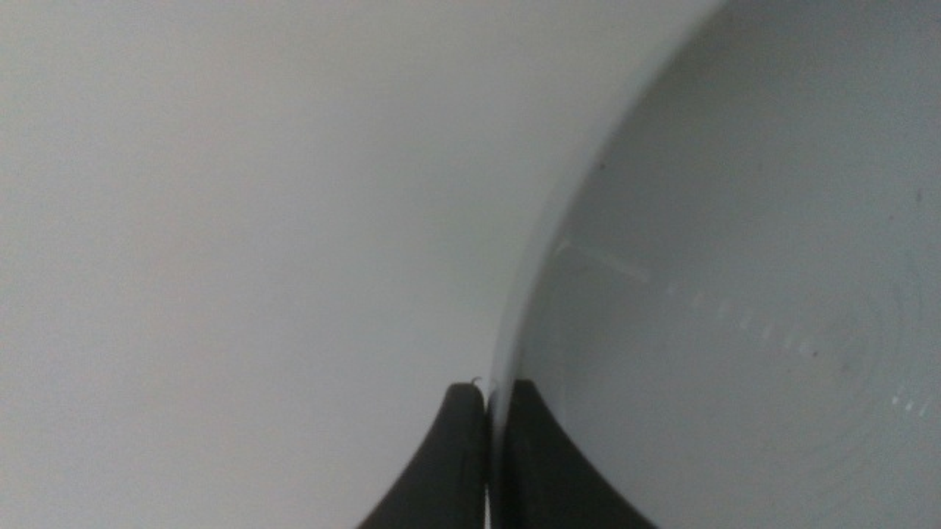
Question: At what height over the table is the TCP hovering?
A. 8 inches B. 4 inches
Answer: B. 4 inches

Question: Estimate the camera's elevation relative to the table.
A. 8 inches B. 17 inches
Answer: A. 8 inches

